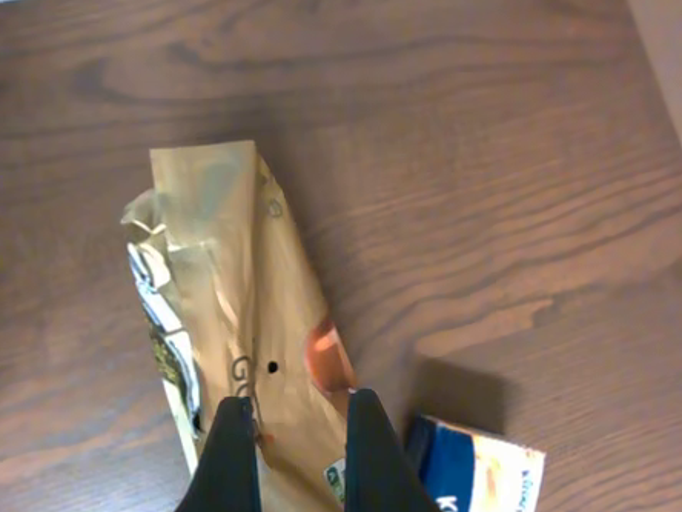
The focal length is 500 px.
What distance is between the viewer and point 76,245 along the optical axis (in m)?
0.347

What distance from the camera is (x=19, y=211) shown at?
34.3 cm

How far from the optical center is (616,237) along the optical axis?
42.0 cm

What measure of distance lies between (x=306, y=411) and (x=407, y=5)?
1.124 ft

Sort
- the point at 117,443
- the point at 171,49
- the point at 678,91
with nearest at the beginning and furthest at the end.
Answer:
the point at 117,443 < the point at 171,49 < the point at 678,91

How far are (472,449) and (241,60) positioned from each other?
326 mm

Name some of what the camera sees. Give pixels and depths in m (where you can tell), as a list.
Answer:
- gold bag (229, 286)
- blue box (473, 478): 0.318 m

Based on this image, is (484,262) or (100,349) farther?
(484,262)

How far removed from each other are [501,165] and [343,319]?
178 millimetres

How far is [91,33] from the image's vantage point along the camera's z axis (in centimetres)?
36.9

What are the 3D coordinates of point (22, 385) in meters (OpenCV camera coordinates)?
(-0.223, 0.091, 0.328)

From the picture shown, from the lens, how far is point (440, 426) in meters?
0.330

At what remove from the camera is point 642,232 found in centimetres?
42.4

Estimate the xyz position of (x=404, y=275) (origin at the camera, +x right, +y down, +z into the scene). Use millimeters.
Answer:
(47, 15, 386)

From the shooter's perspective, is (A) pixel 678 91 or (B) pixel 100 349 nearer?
(B) pixel 100 349

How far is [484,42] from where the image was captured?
0.424 meters

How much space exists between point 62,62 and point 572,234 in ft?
1.384

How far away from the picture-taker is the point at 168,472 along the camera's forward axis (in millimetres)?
338
